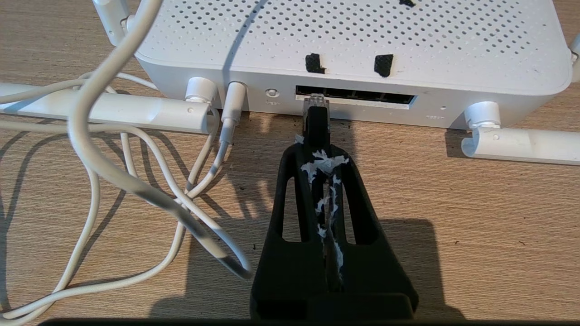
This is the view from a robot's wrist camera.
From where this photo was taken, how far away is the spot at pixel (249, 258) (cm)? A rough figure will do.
13 cm
